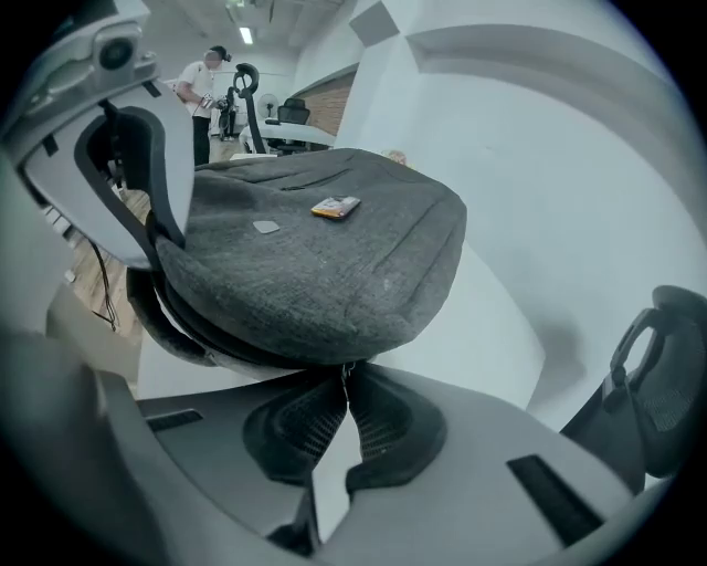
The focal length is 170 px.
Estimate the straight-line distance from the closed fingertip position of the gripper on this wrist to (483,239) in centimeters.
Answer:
63.9

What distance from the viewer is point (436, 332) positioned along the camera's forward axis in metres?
0.182

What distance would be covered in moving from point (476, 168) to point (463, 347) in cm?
64.6

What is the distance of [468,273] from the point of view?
294 millimetres

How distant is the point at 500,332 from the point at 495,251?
0.388 m

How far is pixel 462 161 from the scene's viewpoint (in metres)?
0.495

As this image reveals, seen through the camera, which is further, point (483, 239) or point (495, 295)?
point (483, 239)

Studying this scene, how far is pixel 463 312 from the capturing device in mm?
216

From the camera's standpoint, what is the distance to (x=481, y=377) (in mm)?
155

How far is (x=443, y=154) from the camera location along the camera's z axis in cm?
55.4

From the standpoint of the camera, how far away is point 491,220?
455 millimetres

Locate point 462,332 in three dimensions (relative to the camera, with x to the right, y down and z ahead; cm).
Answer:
(14.5, 6.8, 19.2)

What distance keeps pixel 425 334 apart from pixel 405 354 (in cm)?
3.9

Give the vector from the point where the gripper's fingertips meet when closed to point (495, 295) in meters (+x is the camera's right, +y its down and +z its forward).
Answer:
(0.297, -0.023, 0.171)

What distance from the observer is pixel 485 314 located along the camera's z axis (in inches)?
9.06

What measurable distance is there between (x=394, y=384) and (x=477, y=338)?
197 millimetres

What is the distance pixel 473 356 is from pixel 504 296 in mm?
221

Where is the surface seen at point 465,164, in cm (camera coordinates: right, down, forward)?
(43.1, -44.4, 48.6)

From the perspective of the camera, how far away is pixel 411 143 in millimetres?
682

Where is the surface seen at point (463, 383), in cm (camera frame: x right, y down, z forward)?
(12.2, 11.2, 14.7)

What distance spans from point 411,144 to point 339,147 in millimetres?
511
